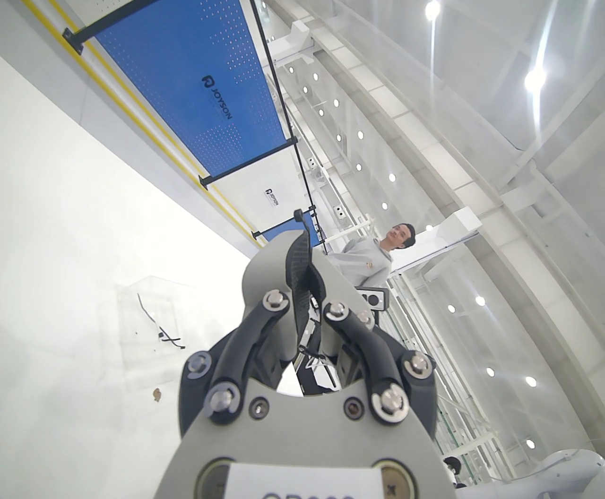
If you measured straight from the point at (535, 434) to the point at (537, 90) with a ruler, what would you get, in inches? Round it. Approximately 234 inches.
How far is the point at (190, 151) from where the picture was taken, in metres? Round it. The point at (190, 151) sits about 2.21 metres away.
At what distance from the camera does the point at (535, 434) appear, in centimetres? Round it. Roughly 377 centimetres.
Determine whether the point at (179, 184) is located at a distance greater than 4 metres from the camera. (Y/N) N
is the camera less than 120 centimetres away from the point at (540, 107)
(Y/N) N
